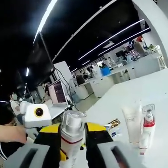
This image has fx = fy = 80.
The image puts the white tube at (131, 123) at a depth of 19 cm.
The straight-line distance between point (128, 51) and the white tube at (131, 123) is 487 cm.
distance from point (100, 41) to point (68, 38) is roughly 211 cm
